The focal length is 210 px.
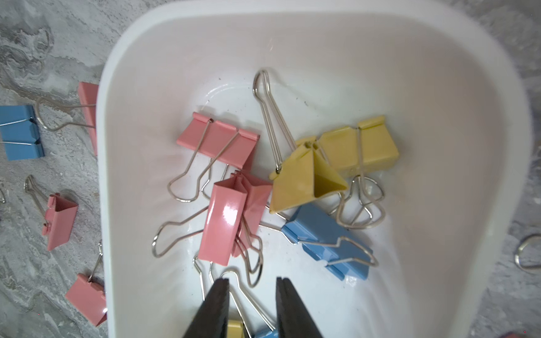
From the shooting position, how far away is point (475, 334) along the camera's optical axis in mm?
139

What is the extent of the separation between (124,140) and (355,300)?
0.578ft

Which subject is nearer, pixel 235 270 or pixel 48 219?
pixel 235 270

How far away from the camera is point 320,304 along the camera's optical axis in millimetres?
156

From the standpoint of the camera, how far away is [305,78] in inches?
5.09

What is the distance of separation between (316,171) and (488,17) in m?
0.111

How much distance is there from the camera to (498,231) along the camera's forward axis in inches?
2.76

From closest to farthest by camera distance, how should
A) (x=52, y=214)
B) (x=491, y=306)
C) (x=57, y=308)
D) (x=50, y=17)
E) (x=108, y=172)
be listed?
(x=108, y=172), (x=491, y=306), (x=50, y=17), (x=52, y=214), (x=57, y=308)

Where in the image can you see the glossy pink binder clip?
(226, 221)

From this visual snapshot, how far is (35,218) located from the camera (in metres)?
0.223

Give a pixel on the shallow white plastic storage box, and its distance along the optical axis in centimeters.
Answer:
(290, 5), 7.5 centimeters

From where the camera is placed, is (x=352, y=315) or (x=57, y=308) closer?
(x=352, y=315)

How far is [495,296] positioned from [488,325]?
19 millimetres

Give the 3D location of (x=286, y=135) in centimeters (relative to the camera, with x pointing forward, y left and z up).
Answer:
(13.9, -1.0, 2.1)

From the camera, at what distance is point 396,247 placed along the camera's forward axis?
0.140 metres

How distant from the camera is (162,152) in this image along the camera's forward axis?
137mm

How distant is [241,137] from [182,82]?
1.86 inches

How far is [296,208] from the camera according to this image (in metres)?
0.145

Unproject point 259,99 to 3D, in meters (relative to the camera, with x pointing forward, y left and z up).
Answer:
(0.137, 0.008, 0.043)
